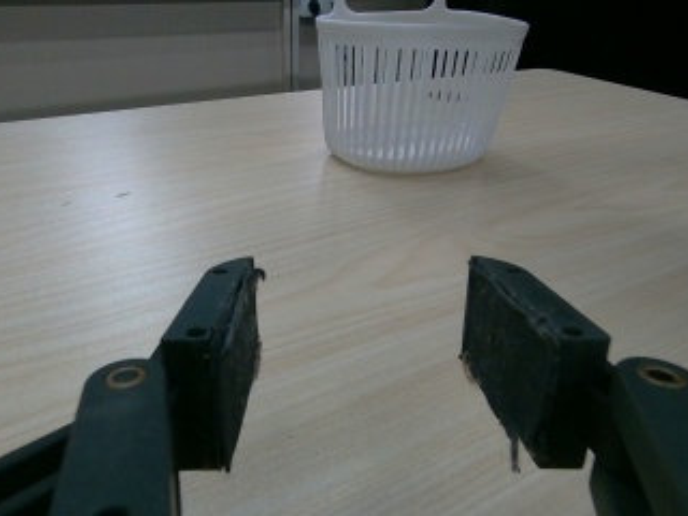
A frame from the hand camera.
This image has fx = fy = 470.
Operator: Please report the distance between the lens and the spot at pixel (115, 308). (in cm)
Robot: 20.2 centimetres
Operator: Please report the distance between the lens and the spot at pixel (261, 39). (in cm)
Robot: 158.1 centimetres
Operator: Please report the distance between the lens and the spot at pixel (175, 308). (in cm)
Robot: 20.4 centimetres
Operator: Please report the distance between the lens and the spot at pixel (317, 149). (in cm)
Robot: 37.8 centimetres
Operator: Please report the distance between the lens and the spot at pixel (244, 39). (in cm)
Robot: 155.2 centimetres
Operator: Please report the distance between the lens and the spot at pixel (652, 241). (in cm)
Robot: 27.7 centimetres
